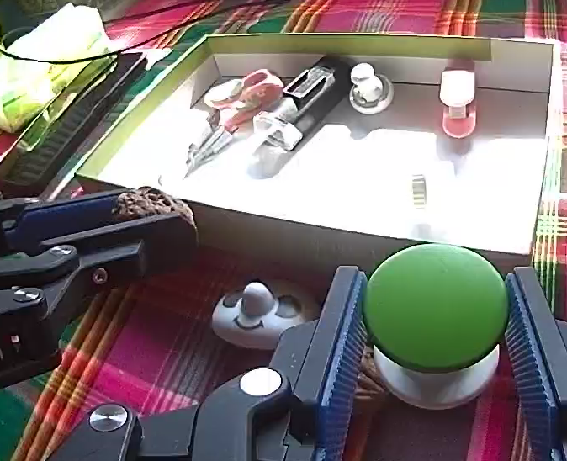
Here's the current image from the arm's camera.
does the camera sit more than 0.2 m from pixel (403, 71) Yes.
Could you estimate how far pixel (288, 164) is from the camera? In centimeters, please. Depth: 28.7 cm.
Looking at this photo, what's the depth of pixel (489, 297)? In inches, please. 4.2 in, roughly.
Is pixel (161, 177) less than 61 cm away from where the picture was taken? Yes.
